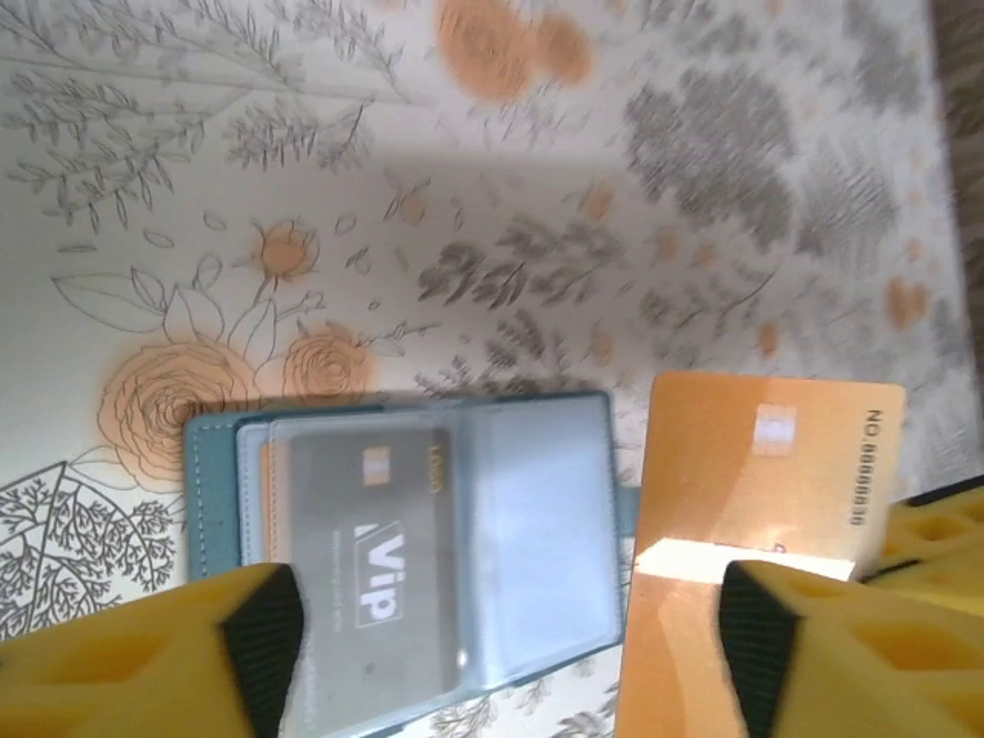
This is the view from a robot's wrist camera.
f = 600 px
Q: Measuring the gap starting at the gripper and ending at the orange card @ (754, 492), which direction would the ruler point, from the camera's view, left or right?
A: right
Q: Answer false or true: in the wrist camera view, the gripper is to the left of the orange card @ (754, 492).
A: true
